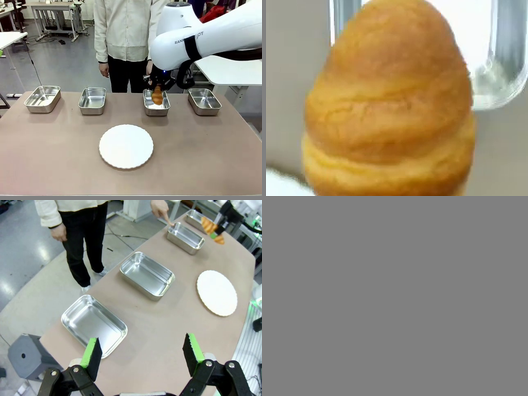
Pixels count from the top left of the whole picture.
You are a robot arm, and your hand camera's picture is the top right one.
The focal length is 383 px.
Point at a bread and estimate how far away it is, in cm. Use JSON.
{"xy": [388, 112], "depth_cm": 8.7}
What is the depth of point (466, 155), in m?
0.099
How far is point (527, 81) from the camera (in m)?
0.288
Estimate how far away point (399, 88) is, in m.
0.086
